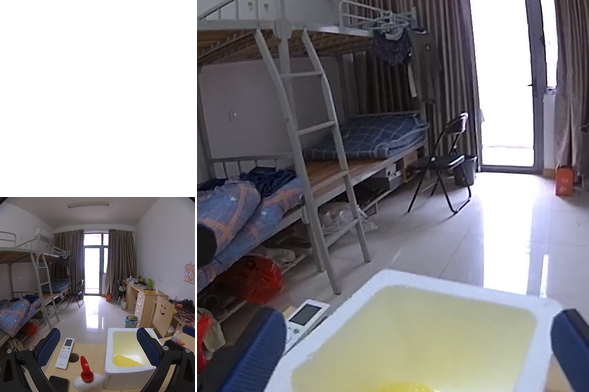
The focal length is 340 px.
1. Which is nearer in depth, the spot at <557, 49> or the spot at <342, 33>?
The spot at <342, 33>
2. I want to know how far the spot at <278, 137> is from the camera.
Approx. 299 cm
3. Which is the closer of the two, the spot at <413, 177> or the spot at <295, 241>?
The spot at <295, 241>
4. Find the depth of the spot at <460, 127>.
Approx. 263 cm
5. What's the depth to the spot at <222, 114>?
Approx. 243 cm
6. The spot at <342, 33> is how far from the spot at <295, 241>?
Approx. 149 cm
